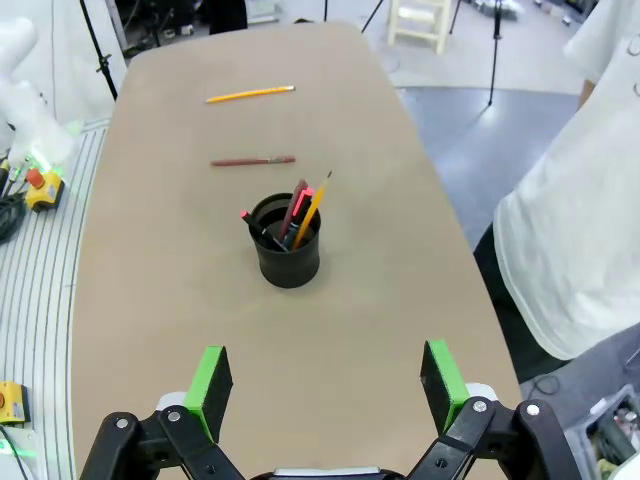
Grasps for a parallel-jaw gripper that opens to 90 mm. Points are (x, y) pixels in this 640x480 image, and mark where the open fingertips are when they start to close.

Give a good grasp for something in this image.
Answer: [[251, 254], [321, 261]]

